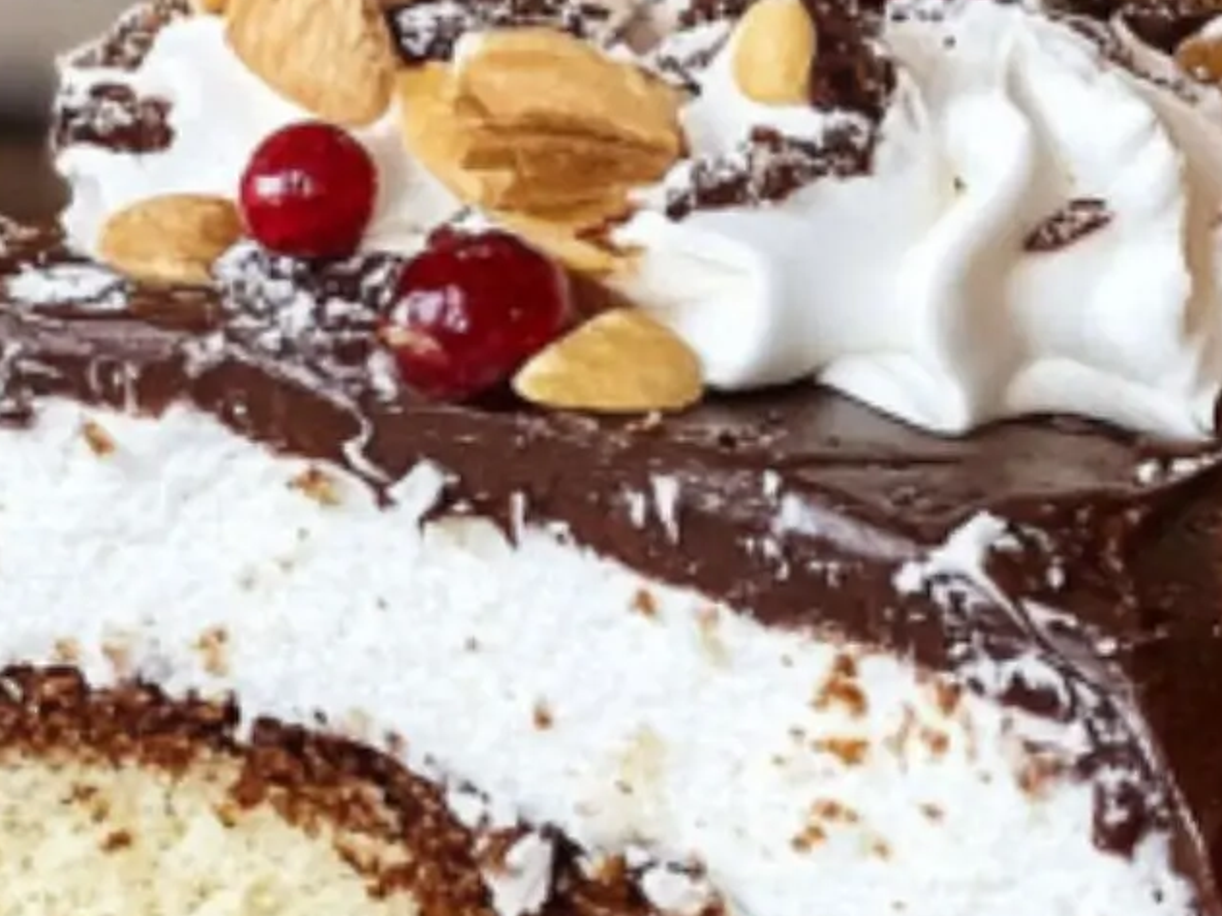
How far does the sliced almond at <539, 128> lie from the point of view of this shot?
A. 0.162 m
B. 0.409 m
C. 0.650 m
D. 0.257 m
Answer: B
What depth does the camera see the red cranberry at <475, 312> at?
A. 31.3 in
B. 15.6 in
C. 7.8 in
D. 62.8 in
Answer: B
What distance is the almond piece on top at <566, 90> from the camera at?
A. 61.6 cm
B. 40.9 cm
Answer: B
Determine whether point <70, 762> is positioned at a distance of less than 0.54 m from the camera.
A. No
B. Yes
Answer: B
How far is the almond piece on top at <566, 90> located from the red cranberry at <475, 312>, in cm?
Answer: 2.1 cm
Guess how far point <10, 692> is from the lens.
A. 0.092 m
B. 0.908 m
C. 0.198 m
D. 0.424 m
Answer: D
